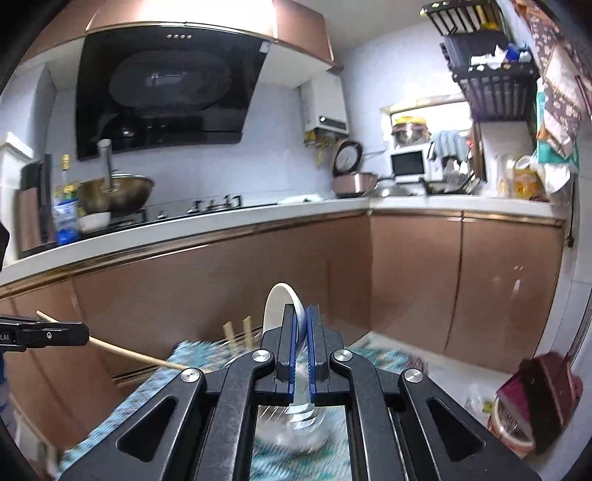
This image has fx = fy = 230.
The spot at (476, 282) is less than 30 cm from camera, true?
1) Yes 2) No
2)
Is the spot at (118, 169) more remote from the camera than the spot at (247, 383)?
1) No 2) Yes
2)
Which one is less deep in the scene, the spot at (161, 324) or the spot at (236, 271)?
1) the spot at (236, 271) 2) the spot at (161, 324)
2)
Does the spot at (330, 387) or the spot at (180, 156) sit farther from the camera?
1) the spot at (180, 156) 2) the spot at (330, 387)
1)
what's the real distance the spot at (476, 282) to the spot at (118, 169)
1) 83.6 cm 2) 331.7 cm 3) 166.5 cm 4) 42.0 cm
3)
